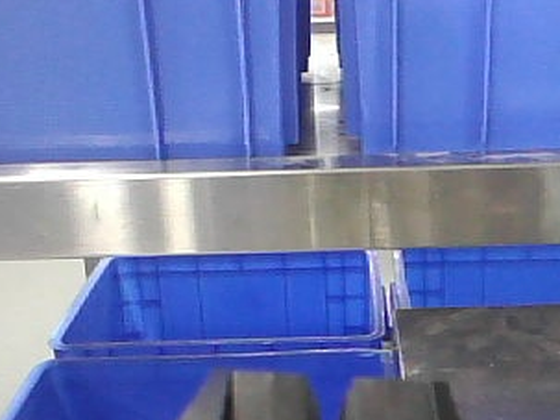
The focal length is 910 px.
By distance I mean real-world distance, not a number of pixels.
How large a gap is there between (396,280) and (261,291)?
0.981ft

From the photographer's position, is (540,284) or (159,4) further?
(540,284)

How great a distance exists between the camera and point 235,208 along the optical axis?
628 mm

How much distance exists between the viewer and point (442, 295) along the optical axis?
1377 millimetres

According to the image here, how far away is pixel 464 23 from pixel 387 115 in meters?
0.085

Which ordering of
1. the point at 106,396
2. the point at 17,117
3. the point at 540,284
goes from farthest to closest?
the point at 540,284 > the point at 106,396 > the point at 17,117

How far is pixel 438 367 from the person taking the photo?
561 mm

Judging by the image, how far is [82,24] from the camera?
65.5cm

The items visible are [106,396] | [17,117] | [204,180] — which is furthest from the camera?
[106,396]

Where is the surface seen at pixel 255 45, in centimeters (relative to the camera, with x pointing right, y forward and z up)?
(-1.7, 65.3, 11.7)

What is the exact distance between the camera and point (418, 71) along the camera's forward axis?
0.663 meters

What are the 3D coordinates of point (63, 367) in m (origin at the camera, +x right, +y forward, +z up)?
(-0.262, 1.110, -0.191)

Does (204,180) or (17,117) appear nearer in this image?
(204,180)

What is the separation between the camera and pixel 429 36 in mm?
655

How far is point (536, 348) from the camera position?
1.893 ft

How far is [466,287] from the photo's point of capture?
4.589 feet

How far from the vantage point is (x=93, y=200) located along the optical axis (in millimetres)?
628

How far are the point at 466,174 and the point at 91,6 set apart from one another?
0.940 ft

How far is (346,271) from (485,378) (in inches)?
34.49

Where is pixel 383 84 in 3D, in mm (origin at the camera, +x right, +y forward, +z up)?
(76, 666, 92)

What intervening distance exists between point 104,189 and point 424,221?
220 millimetres

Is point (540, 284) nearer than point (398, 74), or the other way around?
point (398, 74)

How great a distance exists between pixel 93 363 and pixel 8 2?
0.568 metres
